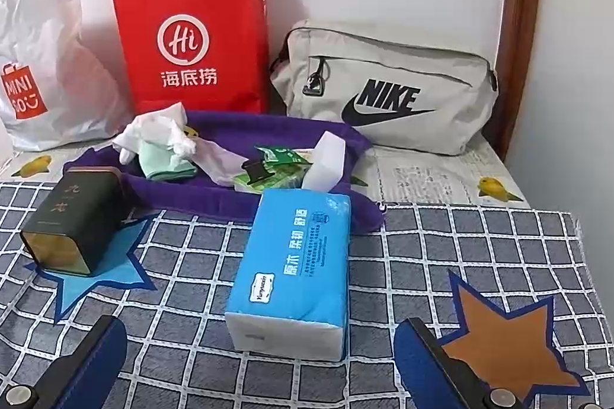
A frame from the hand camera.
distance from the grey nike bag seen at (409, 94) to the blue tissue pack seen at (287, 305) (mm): 393
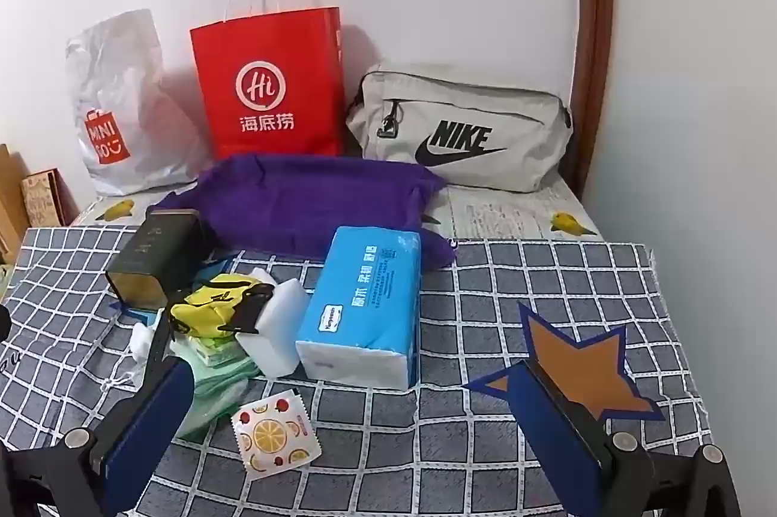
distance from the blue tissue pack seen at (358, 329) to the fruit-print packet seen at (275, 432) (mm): 108
